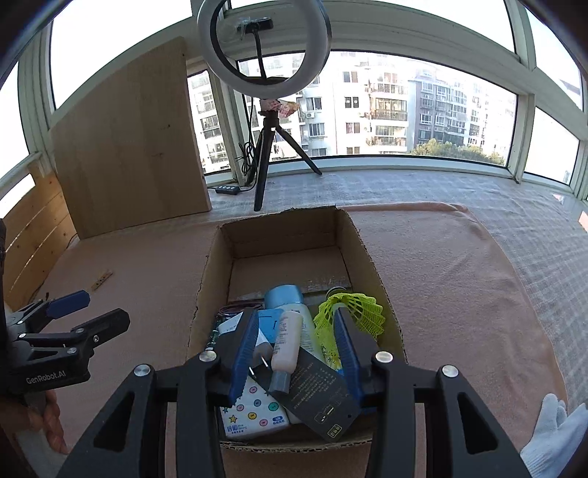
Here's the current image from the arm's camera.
Operator: What's the range from the camera to the point at [171, 125], in centimetres?
Robot: about 35.6 centimetres
Operator: What's the range from the camera to the point at [156, 138], in centimetres?
Robot: about 36.9 centimetres
Operator: What's the range from the camera to the point at [174, 398], in centimetres?
Robot: about 6.0 centimetres
Operator: What's the range from the camera to the point at [330, 178], in centimetres?
Robot: about 50.5 centimetres
Operator: What's the range from the camera to the point at [351, 348], in centimetres?
Robot: about 8.0 centimetres
Operator: What's the range from the camera to the point at [301, 135], in centimetres?
Robot: about 51.8 centimetres
